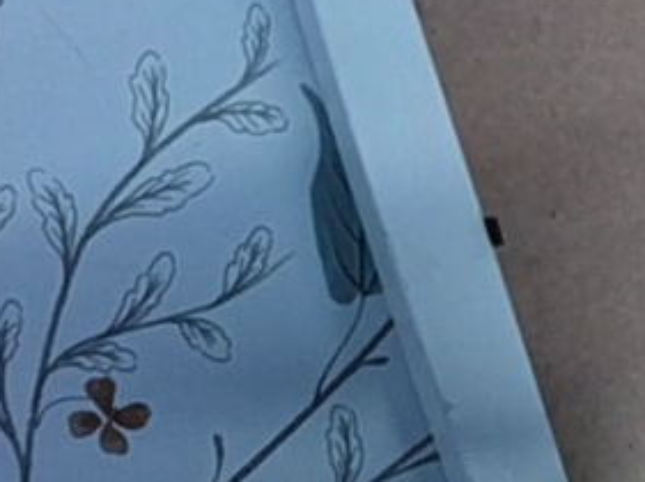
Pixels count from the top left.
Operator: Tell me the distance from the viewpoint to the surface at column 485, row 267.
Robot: 11.5 cm
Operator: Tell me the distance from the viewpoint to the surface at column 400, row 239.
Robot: 11.4 cm
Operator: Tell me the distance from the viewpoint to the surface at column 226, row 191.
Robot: 12.4 cm
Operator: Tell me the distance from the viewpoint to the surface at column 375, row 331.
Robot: 12.6 cm
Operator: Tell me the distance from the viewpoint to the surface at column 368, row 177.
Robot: 11.6 cm
